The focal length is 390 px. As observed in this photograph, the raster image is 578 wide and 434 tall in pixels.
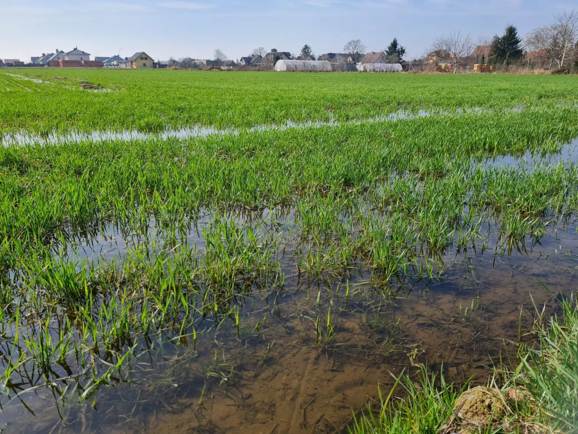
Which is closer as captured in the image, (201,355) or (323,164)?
(201,355)

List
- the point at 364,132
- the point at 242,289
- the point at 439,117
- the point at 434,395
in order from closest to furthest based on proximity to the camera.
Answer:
the point at 434,395, the point at 242,289, the point at 364,132, the point at 439,117

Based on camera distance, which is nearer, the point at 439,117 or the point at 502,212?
the point at 502,212

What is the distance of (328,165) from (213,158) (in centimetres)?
182

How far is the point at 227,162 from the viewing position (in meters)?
5.85

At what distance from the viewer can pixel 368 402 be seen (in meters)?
1.92

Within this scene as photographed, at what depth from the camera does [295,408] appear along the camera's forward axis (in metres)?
1.88

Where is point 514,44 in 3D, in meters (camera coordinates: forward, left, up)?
(65.19, -38.08, 29.07)

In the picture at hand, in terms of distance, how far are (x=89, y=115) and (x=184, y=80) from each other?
23884mm

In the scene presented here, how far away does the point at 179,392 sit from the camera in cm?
193

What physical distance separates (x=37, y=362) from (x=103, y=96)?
15.7 metres

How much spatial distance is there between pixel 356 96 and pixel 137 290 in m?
15.9

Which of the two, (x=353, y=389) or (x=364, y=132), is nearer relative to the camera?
(x=353, y=389)

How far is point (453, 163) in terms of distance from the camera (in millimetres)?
5949

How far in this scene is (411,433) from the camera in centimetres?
153

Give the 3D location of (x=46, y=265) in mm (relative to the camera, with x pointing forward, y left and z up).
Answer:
(2699, 1697, -337)

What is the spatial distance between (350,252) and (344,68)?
247ft

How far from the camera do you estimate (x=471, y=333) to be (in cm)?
238

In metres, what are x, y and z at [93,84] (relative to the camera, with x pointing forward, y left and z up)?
(24.39, 12.39, 8.39)

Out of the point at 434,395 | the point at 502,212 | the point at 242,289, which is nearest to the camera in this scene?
the point at 434,395

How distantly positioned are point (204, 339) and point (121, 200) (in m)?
2.56

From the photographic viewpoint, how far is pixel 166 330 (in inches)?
94.1

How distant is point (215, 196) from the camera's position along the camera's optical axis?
4.66 meters
